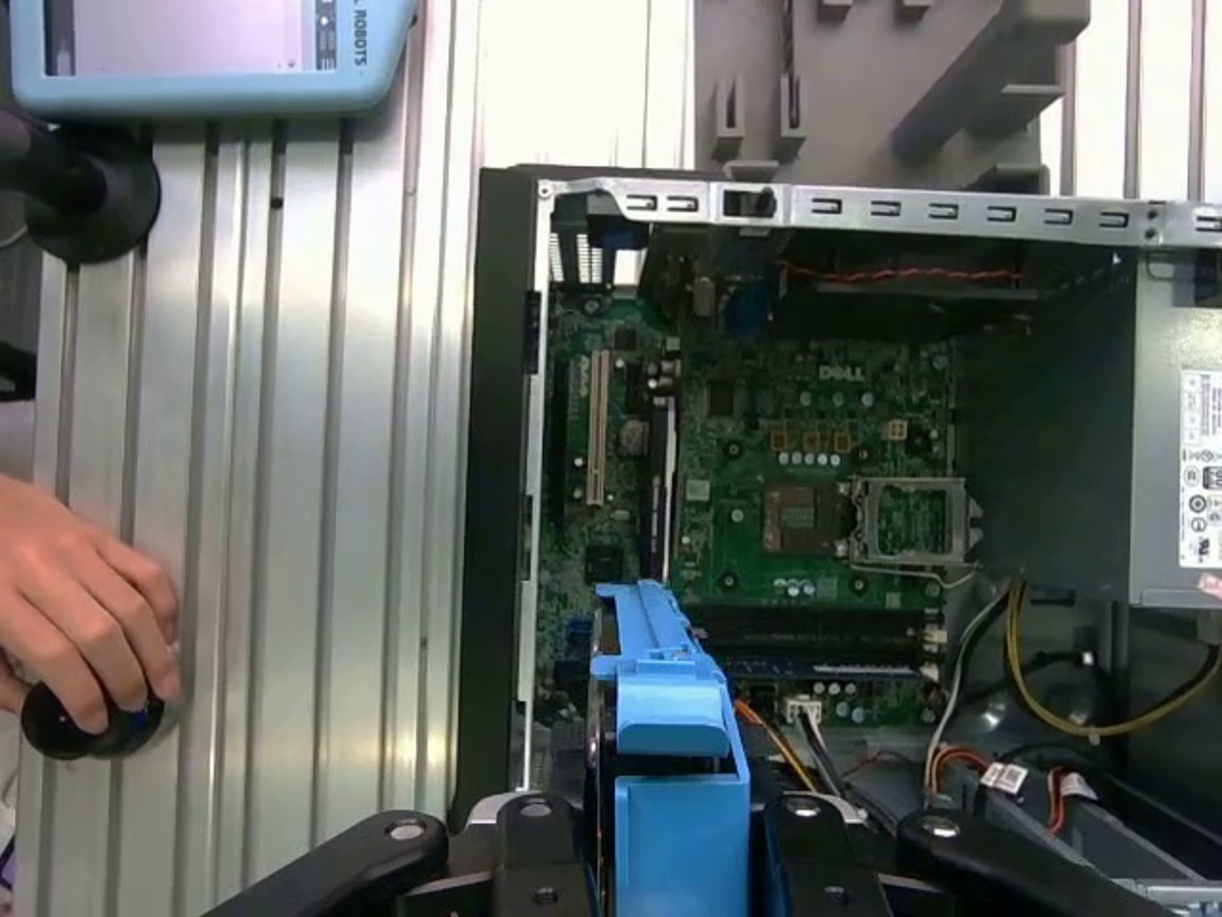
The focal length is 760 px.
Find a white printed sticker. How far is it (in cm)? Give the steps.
Location: (1198, 386)
Edges: (1200, 371), (1200, 568)
Size in pixels = 568 - 371 = 197 px
True size ≈ 7.7 cm
Distance from the camera = focal length × true size / size in pixels = 760 × 7.7 / 197 = 29.7 cm
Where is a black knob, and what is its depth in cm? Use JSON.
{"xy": [48, 726], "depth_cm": 39.0}
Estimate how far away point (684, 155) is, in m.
0.456
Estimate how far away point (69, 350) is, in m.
0.455
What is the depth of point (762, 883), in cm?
11.6
